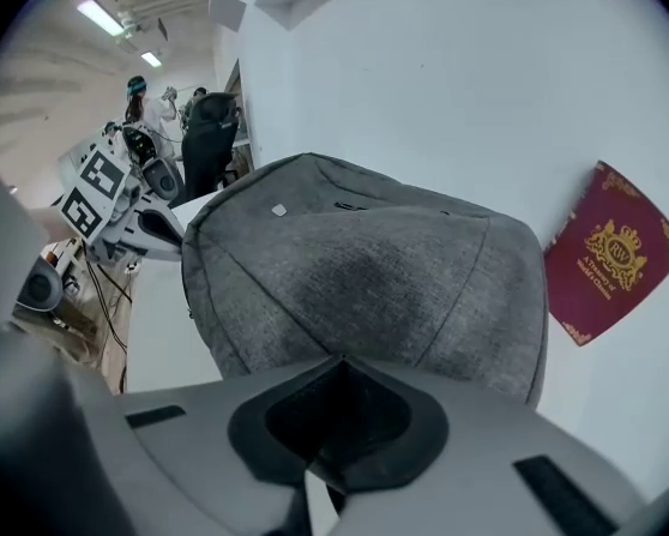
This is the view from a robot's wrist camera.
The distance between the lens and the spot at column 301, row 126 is 707 millimeters.
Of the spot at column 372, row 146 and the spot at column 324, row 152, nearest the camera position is the spot at column 372, row 146.
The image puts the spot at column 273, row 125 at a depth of 751 millimeters.
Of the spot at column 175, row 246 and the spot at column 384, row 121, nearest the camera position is the spot at column 175, row 246.
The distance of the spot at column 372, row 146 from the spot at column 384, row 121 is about 82 millimeters.
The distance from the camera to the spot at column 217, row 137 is 737 millimeters.
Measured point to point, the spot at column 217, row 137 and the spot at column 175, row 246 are 932 millimeters apart.
